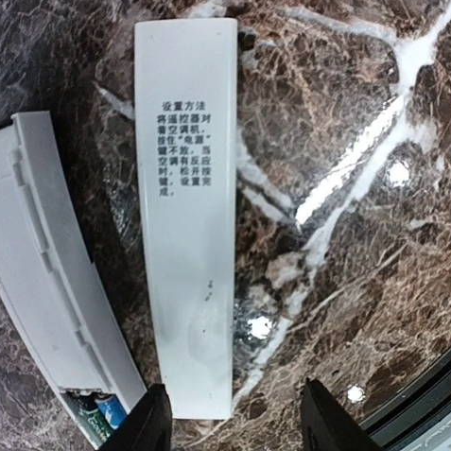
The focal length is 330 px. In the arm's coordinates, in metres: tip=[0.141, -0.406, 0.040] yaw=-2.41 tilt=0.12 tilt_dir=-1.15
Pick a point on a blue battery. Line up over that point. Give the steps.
Blue battery: at (108, 403)
Where the gripper would land: (234, 354)
Error right in the picture ≈ -0.046 m
Error up in the picture ≈ -0.010 m
Picture right, in the arm's axes = (cos(yaw), sin(yaw)) = (cos(-2.41), sin(-2.41)) = (-0.744, -0.668)
Picture up, in the arm's axes = (-sin(yaw), cos(yaw)) = (0.668, -0.744)
Move = error right × picture right + error up × picture up = -0.046 × (-0.744, -0.668) + (-0.010) × (0.668, -0.744) = (0.028, 0.038) m
Target = tip + move = (0.141, -0.406) + (0.028, 0.038) = (0.169, -0.368) m
Distance to move = √(0.028² + 0.038²) = 0.047 m
Lined up already (within 0.02 m)? 0.047 ≥ 0.02, so no
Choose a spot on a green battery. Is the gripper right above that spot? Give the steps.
Green battery: at (82, 406)
Where the gripper would land: (234, 354)
Error right in the picture ≈ -0.057 m
Error up in the picture ≈ -0.013 m
Picture right, in the arm's axes = (cos(yaw), sin(yaw)) = (cos(-2.41), sin(-2.41)) = (-0.744, -0.668)
Picture up, in the arm's axes = (-sin(yaw), cos(yaw)) = (0.668, -0.744)
Move = error right × picture right + error up × picture up = -0.057 × (-0.744, -0.668) + (-0.013) × (0.668, -0.744) = (0.034, 0.048) m
Target = tip + move = (0.141, -0.406) + (0.034, 0.048) = (0.175, -0.358) m
Distance to move = √(0.034² + 0.048²) = 0.059 m
Lined up (within 0.02 m)? 0.059 ≥ 0.02, so no
